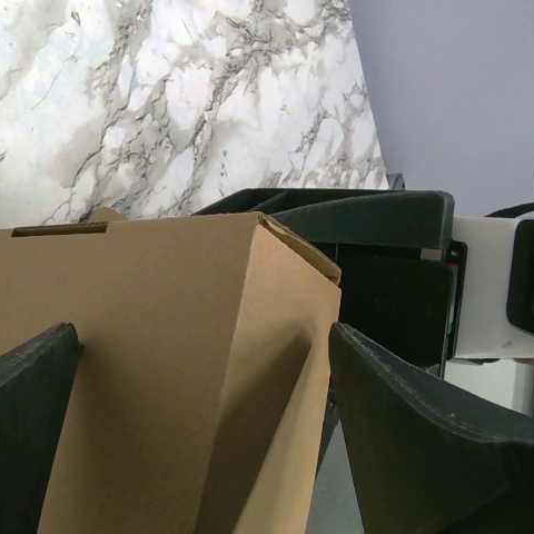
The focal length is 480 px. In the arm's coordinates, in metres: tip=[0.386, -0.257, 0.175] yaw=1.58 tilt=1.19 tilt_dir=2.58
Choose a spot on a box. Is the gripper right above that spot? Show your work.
Box: pixel (195, 297)
Spot straight below the gripper: (201, 333)
Gap right in the image ≈ -0.015 m
Gap up in the image ≈ 0.011 m
Image right, in the arm's axes = (cos(yaw), sin(yaw)) = (cos(1.58), sin(1.58)) = (-0.009, 1.000)
Image up, in the arm's axes = (-sin(yaw), cos(yaw)) = (-1.000, -0.009)
Move = gap right × image right + gap up × image up = -0.015 × (-0.009, 1.000) + 0.011 × (-1.000, -0.009) = (-0.011, -0.015) m
Goal = tip + move = (0.386, -0.257) + (-0.011, -0.015) = (0.375, -0.272) m
Distance to move = √((-0.011)² + (-0.015)²) = 0.019 m
Lined up (within 0.02 m)? 0.019 < 0.02, so yes
